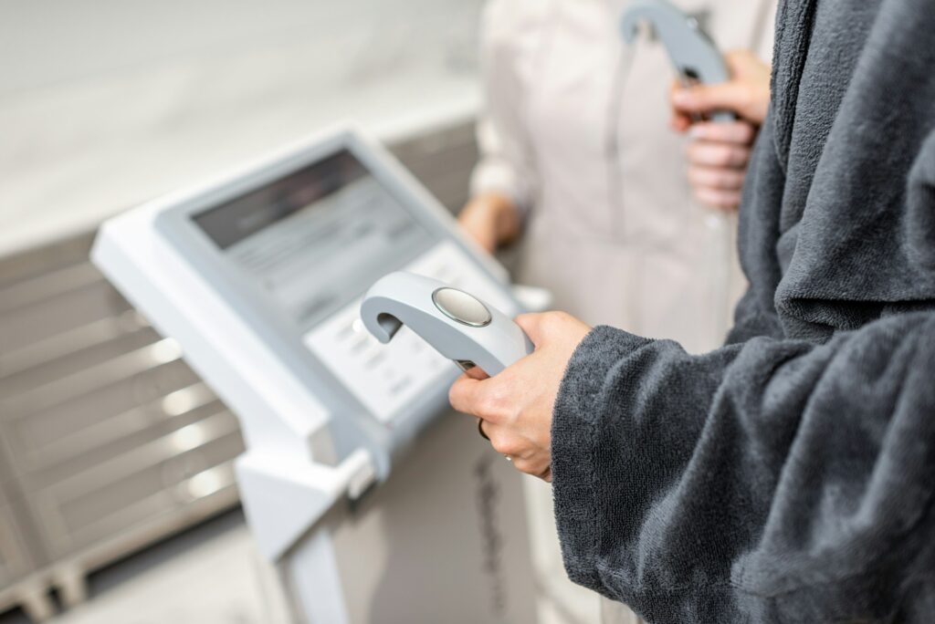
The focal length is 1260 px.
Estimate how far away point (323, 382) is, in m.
1.00
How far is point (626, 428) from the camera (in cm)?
75.3
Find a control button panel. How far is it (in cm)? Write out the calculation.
Position in the image: (405, 348)
Edges: (344, 385), (486, 275)
Size in pixels = √((486 − 344)² + (385 − 275)²) = 180 px
Physical size ≈ 14.7 cm
Depth = focal length × physical size ÷ size in pixels = 1260 × 14.7 ÷ 180 = 102.9 cm
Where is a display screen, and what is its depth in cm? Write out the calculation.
Position in the image: (317, 236)
Edges: (215, 242), (427, 231)
Size in pixels = √((427 − 215)² + (242 − 231)²) = 212 px
Physical size ≈ 18.0 cm
Depth = focal length × physical size ÷ size in pixels = 1260 × 18.0 ÷ 212 = 107.0 cm
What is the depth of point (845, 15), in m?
0.74
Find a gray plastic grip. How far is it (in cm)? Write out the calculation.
Position in the image: (440, 327)
Edges: (365, 296), (524, 355)
Size in pixels = √((524 − 365)² + (355 − 296)²) = 170 px
Physical size ≈ 10.9 cm
Depth = focal length × physical size ÷ size in pixels = 1260 × 10.9 ÷ 170 = 80.8 cm
